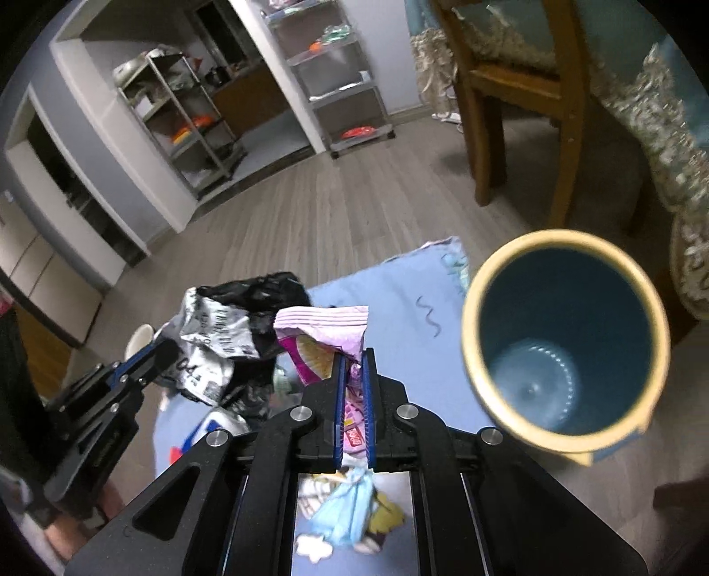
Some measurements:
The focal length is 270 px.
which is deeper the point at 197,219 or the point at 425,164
The point at 197,219.

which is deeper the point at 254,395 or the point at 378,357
The point at 378,357.

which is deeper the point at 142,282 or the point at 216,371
The point at 142,282.

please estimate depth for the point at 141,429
Approximately 0.712 m.

